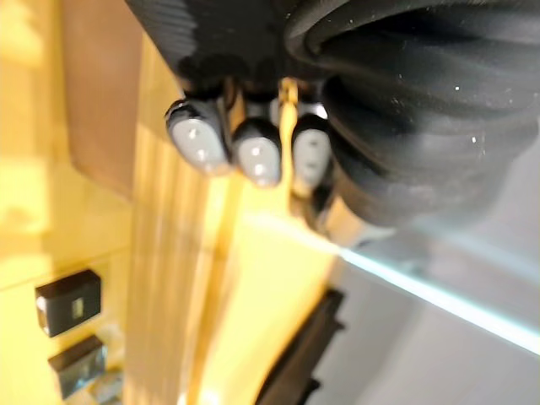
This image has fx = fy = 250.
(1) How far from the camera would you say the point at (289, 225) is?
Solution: 7.6 inches
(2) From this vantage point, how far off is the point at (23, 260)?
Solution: 18.0 inches
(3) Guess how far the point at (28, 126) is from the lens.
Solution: 15.5 inches
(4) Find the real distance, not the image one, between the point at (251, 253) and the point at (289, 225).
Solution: 1.9 inches
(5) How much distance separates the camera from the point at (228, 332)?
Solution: 6.8 inches
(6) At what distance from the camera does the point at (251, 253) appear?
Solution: 6.1 inches
